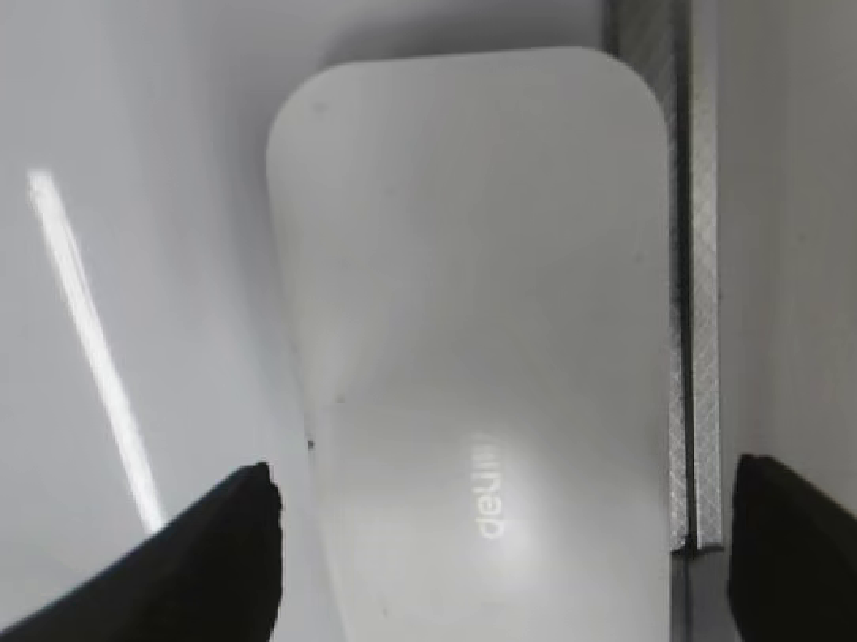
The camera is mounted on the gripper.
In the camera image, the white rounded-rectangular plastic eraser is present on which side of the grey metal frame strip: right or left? left
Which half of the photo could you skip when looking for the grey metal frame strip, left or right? left
